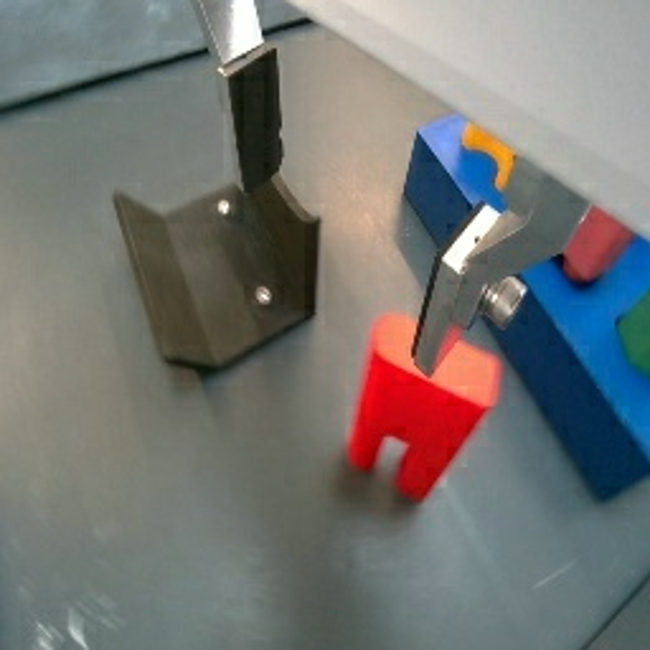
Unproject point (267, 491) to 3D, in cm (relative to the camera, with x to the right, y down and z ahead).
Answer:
(-3.0, 7.5, 23.7)

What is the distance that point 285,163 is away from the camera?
362 mm

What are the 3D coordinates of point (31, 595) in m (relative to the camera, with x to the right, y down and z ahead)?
(-0.152, 0.108, 0.209)

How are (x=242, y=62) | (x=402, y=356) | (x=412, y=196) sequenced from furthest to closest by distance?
1. (x=412, y=196)
2. (x=402, y=356)
3. (x=242, y=62)

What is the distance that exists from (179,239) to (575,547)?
0.309 m

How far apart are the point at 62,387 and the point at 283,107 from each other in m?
0.273

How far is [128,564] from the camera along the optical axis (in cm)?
21.7

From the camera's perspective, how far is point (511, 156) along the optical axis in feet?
0.898

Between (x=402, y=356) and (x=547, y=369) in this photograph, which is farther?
(x=547, y=369)

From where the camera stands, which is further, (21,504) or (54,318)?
(54,318)

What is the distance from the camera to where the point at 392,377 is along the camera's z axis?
0.565 ft

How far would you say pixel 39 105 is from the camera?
0.380 metres

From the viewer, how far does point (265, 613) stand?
0.210m

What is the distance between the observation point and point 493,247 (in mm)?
104

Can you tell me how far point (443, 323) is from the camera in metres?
0.130

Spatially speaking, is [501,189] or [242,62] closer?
[242,62]

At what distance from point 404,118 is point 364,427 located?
28.1 cm

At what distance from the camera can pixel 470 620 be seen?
0.699 ft

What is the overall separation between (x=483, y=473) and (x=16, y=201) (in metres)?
0.393

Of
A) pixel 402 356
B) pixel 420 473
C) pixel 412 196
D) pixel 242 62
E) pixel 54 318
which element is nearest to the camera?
pixel 242 62

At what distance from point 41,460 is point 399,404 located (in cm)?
21.6

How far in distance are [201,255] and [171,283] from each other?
0.115ft

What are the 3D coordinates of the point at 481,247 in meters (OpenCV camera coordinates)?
(0.045, -0.016, 0.110)
